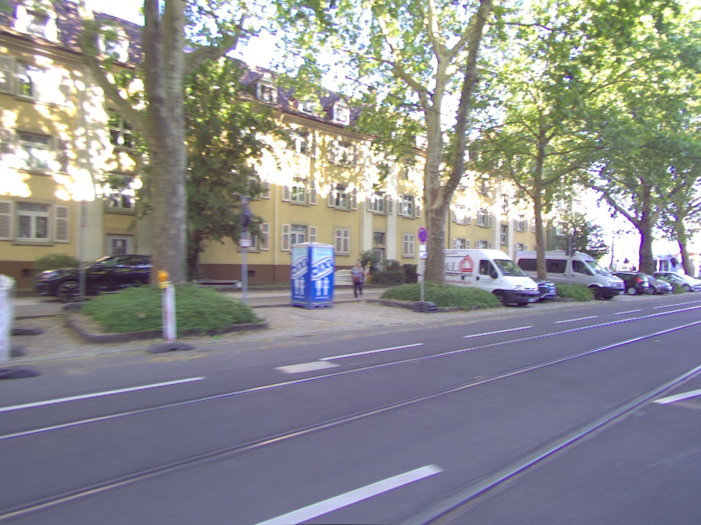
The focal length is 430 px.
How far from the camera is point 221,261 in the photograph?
938 inches

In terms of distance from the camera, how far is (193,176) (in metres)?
21.0

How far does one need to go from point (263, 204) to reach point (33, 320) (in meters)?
16.0

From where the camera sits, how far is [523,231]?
45.6 metres

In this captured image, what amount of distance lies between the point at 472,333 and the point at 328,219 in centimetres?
1980

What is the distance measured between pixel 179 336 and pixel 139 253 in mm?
13815

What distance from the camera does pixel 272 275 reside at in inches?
1018

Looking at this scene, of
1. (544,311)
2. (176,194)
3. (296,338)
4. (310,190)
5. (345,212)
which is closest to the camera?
(296,338)

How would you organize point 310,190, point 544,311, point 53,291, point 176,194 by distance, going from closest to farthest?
1. point 176,194
2. point 53,291
3. point 544,311
4. point 310,190

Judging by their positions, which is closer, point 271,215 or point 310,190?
point 271,215

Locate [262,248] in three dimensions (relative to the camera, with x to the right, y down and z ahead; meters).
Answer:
(-5.23, -0.78, 25.44)

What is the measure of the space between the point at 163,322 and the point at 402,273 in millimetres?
20673

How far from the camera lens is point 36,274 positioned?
16.3 metres

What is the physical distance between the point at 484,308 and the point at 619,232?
127 ft

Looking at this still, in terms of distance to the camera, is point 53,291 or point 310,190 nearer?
point 53,291

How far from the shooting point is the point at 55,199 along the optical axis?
18713 millimetres

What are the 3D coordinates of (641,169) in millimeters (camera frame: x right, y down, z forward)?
(18153, -5616, 27521)

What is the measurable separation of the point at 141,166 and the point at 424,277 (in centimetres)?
1405

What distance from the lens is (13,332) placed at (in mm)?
8690

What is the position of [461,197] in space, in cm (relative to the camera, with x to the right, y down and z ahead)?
(976, -549, 3842)

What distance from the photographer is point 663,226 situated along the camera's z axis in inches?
1699

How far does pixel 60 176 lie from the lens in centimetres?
1879

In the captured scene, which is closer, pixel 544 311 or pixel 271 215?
pixel 544 311
